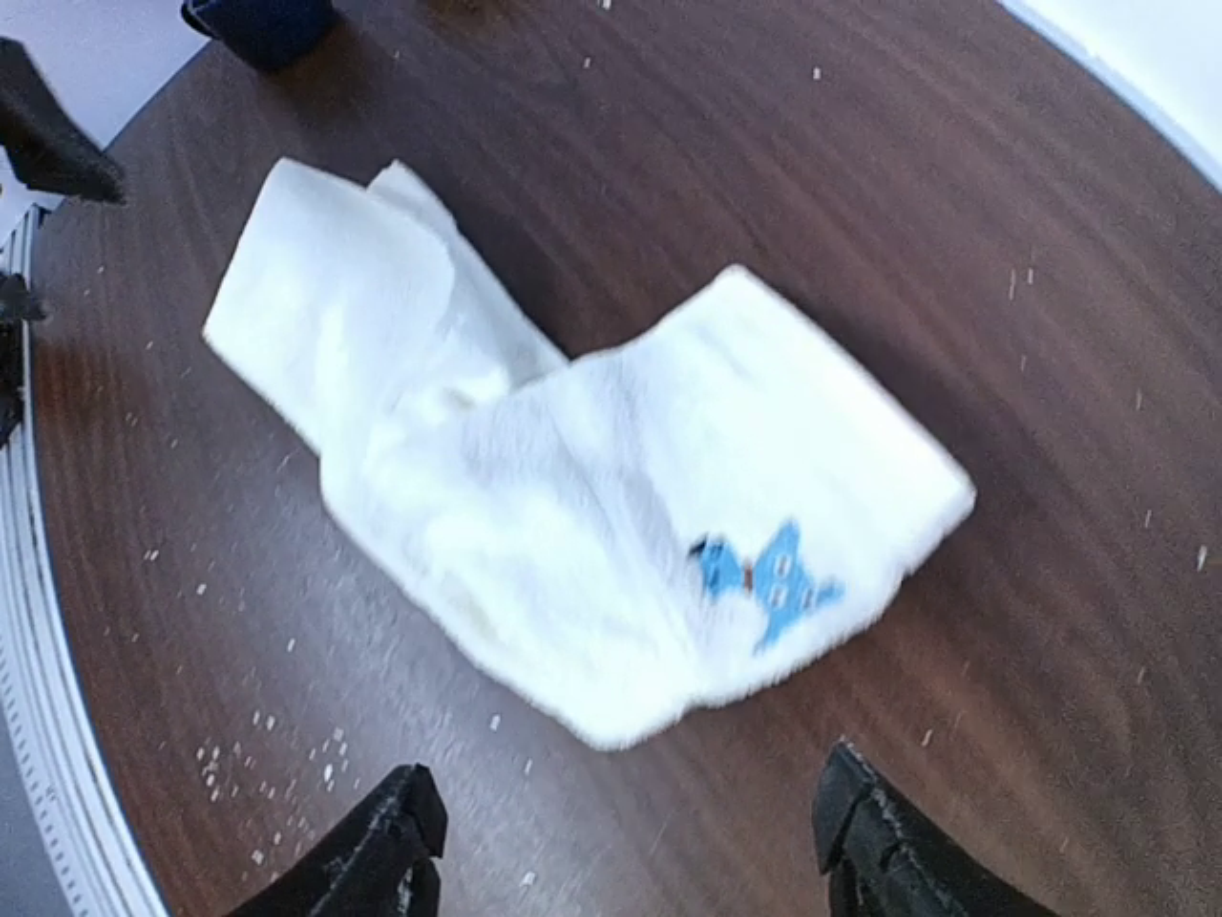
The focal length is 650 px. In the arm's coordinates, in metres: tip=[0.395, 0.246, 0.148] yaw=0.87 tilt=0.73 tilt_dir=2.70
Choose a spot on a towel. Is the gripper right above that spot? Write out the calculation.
Towel: at (652, 524)
Going straight down, the gripper lands at: (715, 712)
Gap right in the image ≈ -0.015 m
Gap up in the image ≈ 0.064 m
Image right, in the arm's axes = (cos(yaw), sin(yaw)) = (cos(0.87), sin(0.87)) = (0.645, 0.764)
Image up, in the arm's axes = (-sin(yaw), cos(yaw)) = (-0.764, 0.645)
Move = gap right × image right + gap up × image up = -0.015 × (0.645, 0.764) + 0.064 × (-0.764, 0.645) = (-0.059, 0.030) m
Target = tip + move = (0.395, 0.246) + (-0.059, 0.030) = (0.336, 0.276) m
Length of the move = √((-0.059)² + 0.030²) = 0.066 m
Lined up (within 0.02 m)? 0.066 ≥ 0.02, so no
